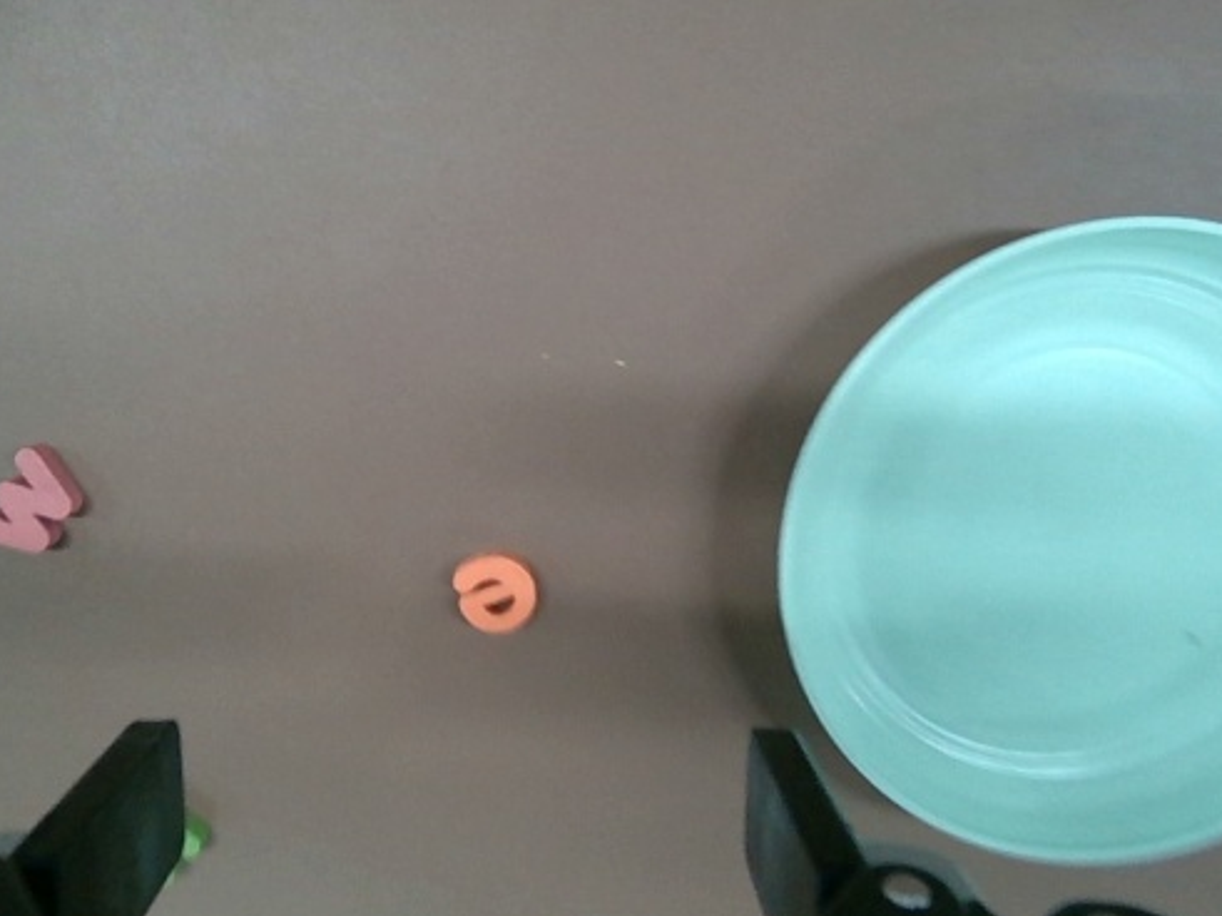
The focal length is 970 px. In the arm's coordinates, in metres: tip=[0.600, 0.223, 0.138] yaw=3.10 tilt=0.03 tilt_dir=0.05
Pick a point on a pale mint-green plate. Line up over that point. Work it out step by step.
Pale mint-green plate: pixel (1054, 546)
Going straight down, the gripper lands at: (514, 529)
Error right in the picture ~ 0.171 m
Error up in the picture ~ -0.006 m
Picture right, in the arm's axes = (cos(yaw), sin(yaw)) = (cos(3.10), sin(3.10)) = (-0.999, 0.042)
Picture up, in the arm's axes = (-sin(yaw), cos(yaw)) = (-0.042, -0.999)
Move = error right * picture right + error up * picture up = 0.171 * (-0.999, 0.042) + (-0.006) * (-0.042, -0.999) = (-0.171, 0.013) m
Goal = tip + move = (0.600, 0.223) + (-0.171, 0.013) = (0.429, 0.236) m
Length of the move = sqrt((-0.171)**2 + 0.013**2) = 0.171 m
Already lined up (within 0.02 m)? 0.171 >= 0.02, so no
